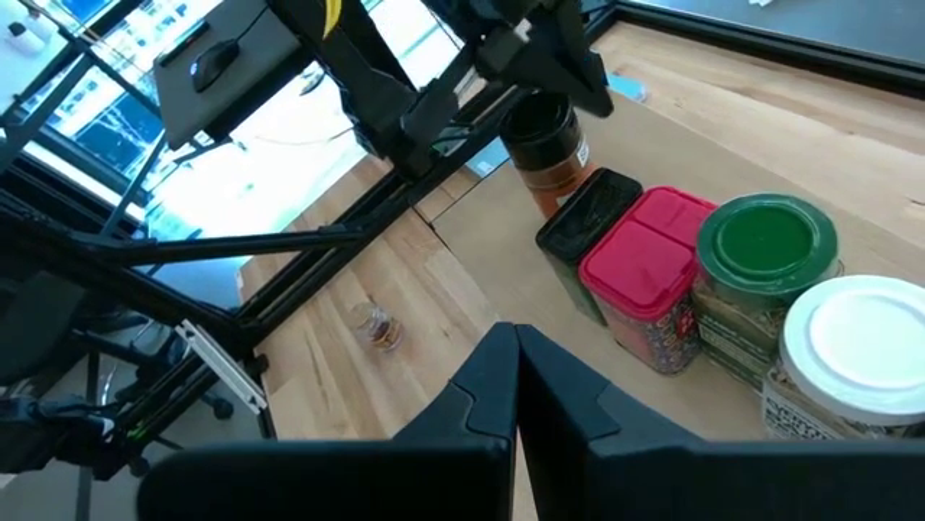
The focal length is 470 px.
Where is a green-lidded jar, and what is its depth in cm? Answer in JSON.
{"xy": [769, 238], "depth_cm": 17.2}
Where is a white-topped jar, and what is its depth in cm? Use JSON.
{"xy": [846, 384], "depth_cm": 14.1}
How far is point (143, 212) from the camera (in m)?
2.987
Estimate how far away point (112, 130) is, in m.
2.674
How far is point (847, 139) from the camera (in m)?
0.440
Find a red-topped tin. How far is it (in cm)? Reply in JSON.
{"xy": [638, 272], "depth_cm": 21.7}
